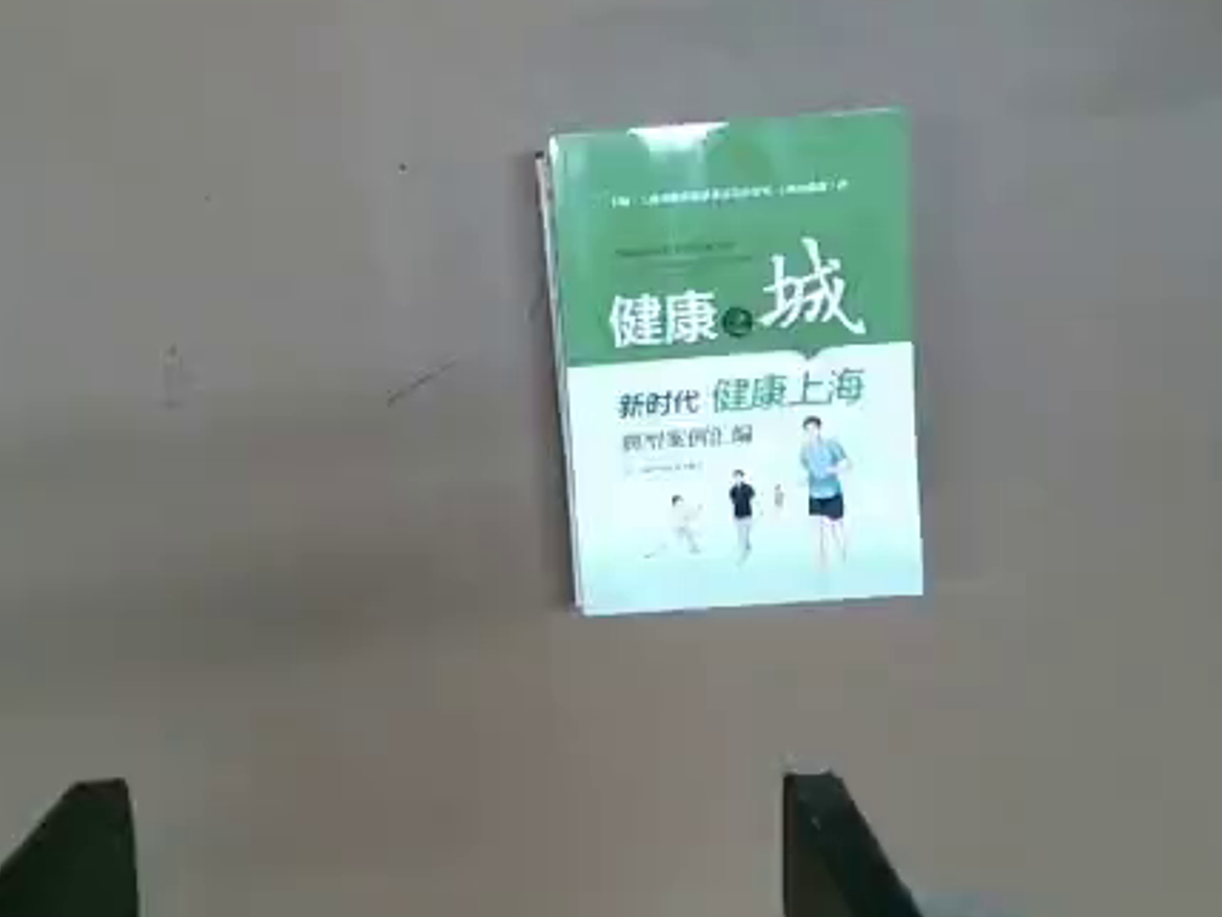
**Question:** Please check if the book near column 730, row 260's width goes beyond 41 cm. Yes or no?
**Answer:** No

